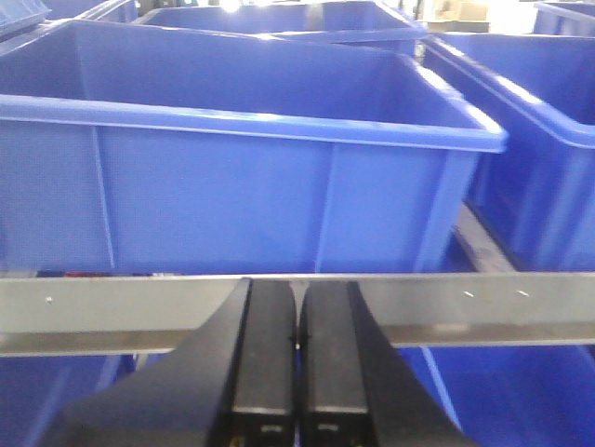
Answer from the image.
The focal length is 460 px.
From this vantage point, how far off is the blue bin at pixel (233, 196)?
15.6 in from the camera.
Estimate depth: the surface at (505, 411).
It's about 37.2 in away.
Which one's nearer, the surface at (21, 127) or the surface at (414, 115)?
The surface at (21, 127) sits closer.
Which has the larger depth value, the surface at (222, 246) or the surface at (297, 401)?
My answer is the surface at (222, 246).
